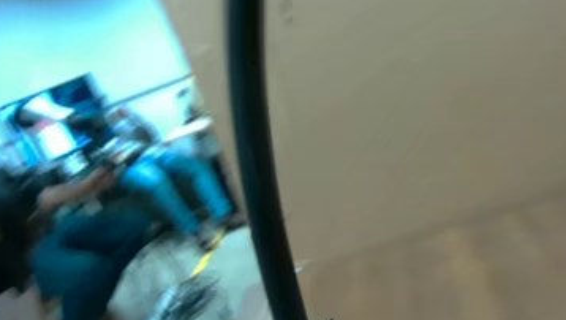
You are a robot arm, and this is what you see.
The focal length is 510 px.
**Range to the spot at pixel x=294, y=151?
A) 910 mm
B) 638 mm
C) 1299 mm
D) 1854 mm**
A

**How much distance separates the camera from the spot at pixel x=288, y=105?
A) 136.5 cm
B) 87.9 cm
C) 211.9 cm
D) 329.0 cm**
B

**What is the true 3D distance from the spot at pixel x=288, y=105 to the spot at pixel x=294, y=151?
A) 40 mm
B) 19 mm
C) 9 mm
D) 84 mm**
D

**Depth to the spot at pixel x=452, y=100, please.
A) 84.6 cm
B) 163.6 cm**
A

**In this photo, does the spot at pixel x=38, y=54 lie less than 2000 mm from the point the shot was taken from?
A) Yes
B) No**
B

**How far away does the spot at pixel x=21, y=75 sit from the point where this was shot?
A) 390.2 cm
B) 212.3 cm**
A

